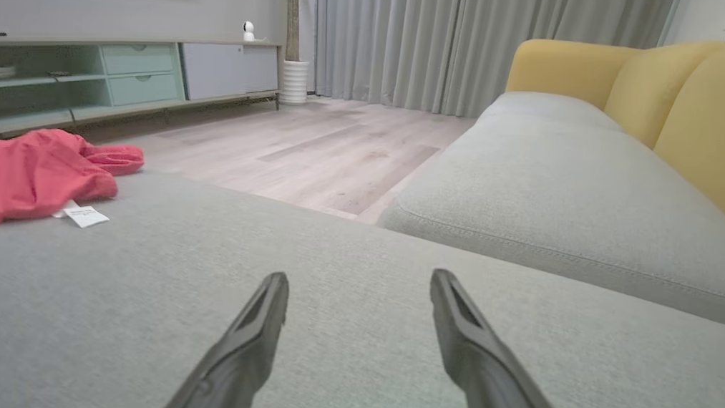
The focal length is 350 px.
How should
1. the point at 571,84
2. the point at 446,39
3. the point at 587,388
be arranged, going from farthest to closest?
the point at 446,39 > the point at 571,84 > the point at 587,388

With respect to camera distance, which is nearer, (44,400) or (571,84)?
(44,400)

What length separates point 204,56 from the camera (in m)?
2.245

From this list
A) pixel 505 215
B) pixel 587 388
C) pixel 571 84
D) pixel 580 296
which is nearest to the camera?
pixel 587 388

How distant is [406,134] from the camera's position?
2.577 meters

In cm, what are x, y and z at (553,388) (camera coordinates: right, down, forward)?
(10.3, 9.9, 17.8)

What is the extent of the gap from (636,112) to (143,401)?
186.5cm

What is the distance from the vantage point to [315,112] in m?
3.108

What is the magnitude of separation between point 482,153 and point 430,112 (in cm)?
303.9

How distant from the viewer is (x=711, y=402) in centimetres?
18.1

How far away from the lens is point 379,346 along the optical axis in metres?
0.196

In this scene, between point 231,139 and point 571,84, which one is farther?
point 571,84

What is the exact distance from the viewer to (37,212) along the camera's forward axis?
1.034ft

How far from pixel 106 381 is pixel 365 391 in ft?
0.430

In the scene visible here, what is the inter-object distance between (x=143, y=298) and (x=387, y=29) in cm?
379.4

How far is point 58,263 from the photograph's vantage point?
0.252 metres

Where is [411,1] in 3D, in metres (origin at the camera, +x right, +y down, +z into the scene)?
(0.441, -1.809, 3.424)

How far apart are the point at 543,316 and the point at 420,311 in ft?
0.293

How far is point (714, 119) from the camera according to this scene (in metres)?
0.859

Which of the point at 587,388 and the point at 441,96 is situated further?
the point at 441,96

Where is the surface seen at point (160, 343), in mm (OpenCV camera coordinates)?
(-114, 78, 185)

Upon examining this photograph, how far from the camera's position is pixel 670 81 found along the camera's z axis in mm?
1243

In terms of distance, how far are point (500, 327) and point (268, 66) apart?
9.615 feet
